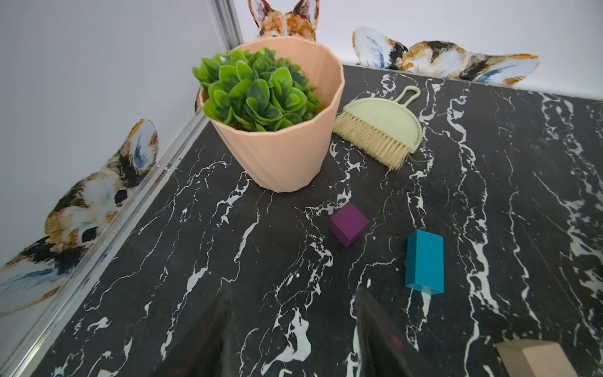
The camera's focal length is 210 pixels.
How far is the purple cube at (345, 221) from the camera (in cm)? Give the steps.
Physical size ≈ 3.3 cm
Opposite edges: (336, 212), (359, 236)
Size in pixels = √((359 - 336)² + (236 - 212)²) = 33 px
Depth = focal length × physical size / size in pixels = 210 × 3.3 / 33 = 21.0 cm
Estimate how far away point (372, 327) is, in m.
0.079
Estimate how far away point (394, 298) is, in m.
0.210
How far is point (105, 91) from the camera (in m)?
0.285
